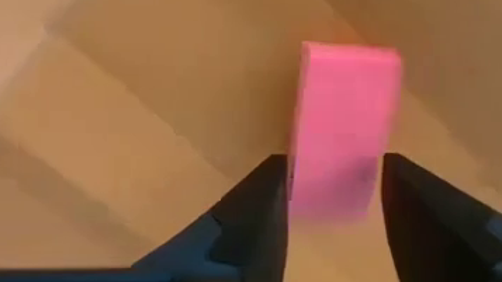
in-plane offset from the gripper's centerline to the pink eraser located at (343,128) (mm): right by 0, up by 12
